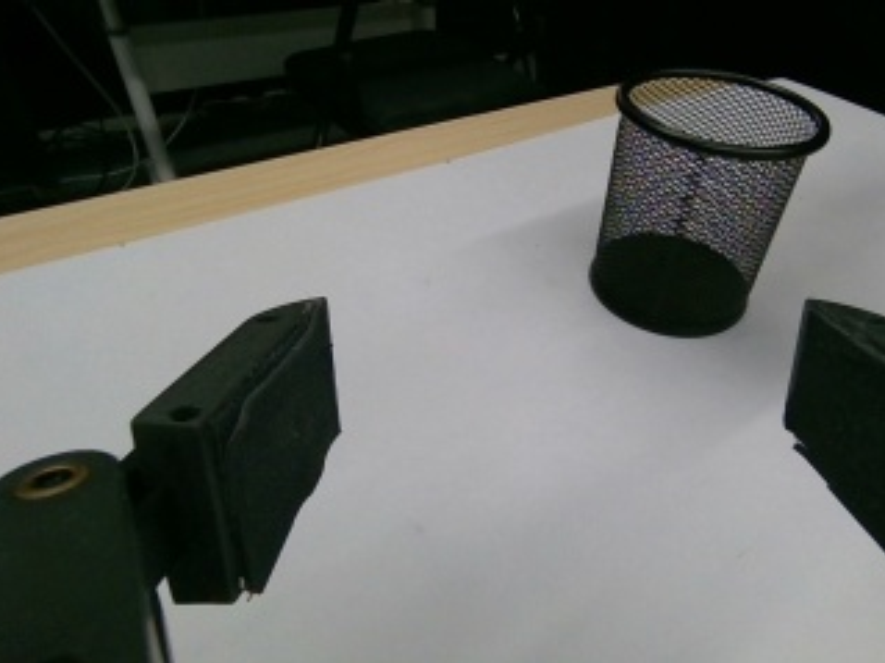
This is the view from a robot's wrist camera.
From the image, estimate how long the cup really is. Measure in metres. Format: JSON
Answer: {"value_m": 0.127}
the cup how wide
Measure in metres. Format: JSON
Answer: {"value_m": 0.076}
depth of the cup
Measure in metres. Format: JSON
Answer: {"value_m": 0.272}
